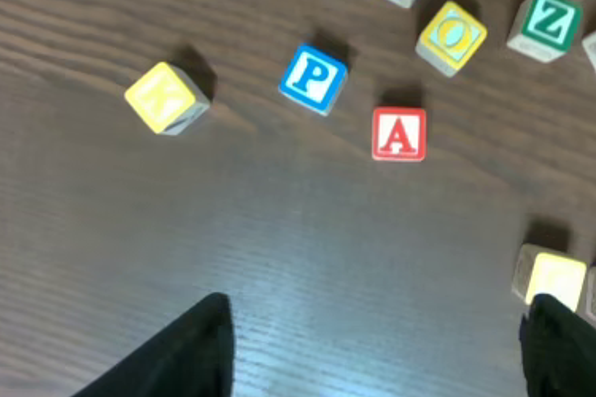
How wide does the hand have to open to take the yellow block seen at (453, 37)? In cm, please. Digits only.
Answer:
3.0
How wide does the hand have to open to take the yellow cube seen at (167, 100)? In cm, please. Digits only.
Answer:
3.4
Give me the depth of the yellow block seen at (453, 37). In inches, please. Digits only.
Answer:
11.6
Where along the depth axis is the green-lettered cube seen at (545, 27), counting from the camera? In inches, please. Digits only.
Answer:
11.6
